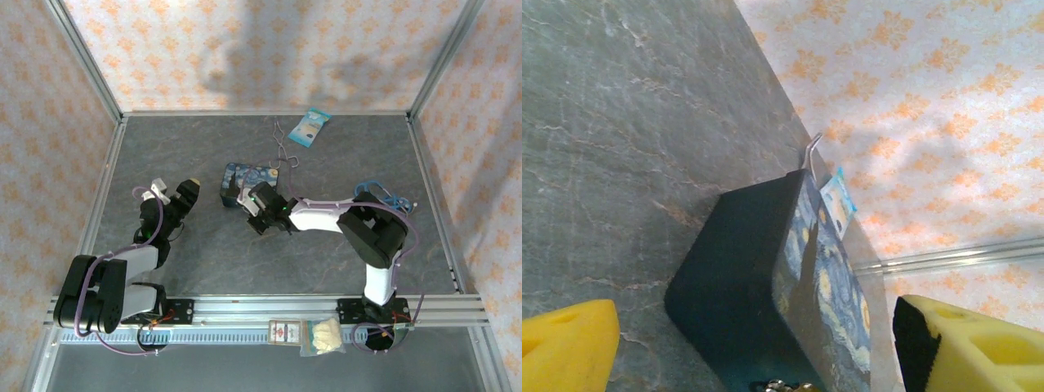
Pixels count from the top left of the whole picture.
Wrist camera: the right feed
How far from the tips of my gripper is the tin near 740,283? 9.2 centimeters
